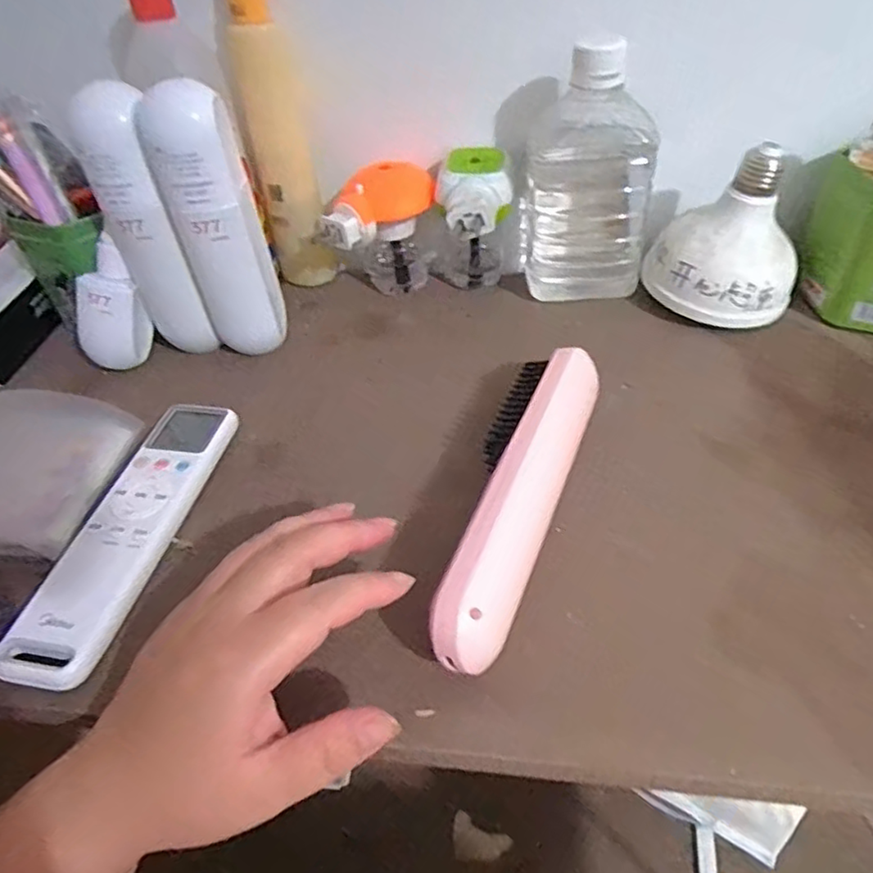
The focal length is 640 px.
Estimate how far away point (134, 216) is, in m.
0.381
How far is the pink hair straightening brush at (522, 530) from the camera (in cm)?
30.9
